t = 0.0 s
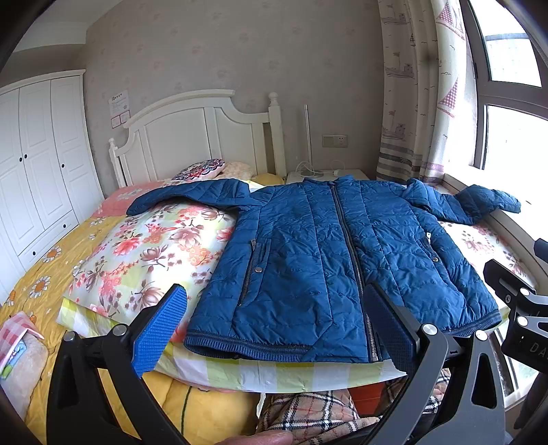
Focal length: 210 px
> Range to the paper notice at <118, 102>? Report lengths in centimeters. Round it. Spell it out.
one hundred twenty-three centimetres
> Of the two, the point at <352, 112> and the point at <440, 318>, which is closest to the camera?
the point at <440, 318>
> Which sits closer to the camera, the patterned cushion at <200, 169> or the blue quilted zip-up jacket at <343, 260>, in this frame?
the blue quilted zip-up jacket
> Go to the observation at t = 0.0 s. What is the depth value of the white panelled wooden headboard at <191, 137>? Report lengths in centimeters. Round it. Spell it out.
one hundred thirty-three centimetres
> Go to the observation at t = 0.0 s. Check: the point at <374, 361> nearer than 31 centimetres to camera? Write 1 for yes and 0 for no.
1
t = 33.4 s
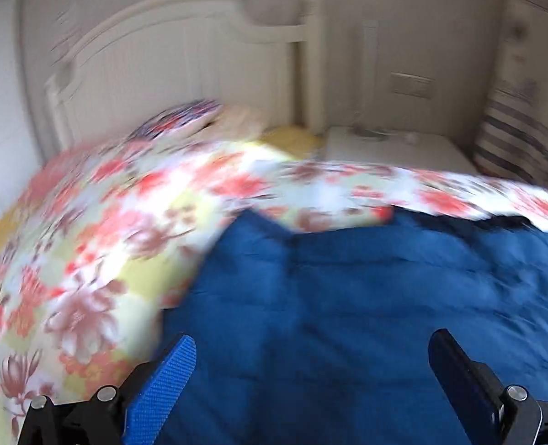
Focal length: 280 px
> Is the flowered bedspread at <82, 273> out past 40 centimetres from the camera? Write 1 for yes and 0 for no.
0
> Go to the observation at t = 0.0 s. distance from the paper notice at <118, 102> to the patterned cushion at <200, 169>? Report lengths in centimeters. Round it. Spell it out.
one hundred twenty-two centimetres
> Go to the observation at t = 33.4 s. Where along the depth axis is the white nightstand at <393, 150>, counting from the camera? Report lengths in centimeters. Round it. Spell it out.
eighty-six centimetres
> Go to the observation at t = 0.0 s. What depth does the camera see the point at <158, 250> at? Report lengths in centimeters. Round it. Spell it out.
forty-one centimetres
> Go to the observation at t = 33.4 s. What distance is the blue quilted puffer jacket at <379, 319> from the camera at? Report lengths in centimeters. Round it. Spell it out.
fifteen centimetres
